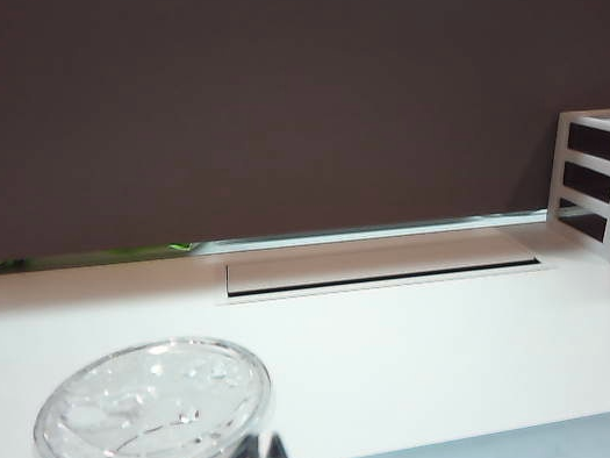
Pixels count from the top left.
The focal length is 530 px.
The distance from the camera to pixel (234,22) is 0.601 metres.
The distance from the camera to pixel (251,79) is 0.625 metres.
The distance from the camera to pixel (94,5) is 0.575 metres.
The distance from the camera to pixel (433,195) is 0.714 metres.
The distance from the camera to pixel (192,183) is 0.658 metres.
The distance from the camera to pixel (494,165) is 0.708 metres.
